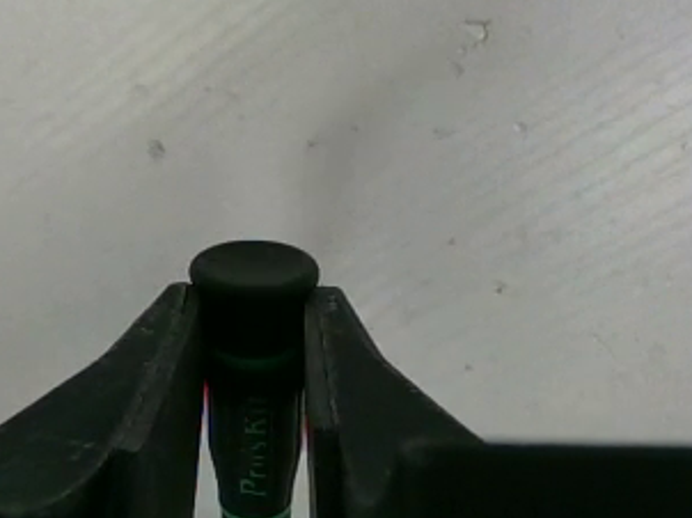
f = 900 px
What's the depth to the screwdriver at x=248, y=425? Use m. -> 0.141
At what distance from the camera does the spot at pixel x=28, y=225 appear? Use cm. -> 20.0
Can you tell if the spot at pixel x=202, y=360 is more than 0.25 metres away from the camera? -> no
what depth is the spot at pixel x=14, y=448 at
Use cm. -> 8.0
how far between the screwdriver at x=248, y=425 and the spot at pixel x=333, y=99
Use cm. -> 7.5
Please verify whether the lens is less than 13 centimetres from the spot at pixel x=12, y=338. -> no
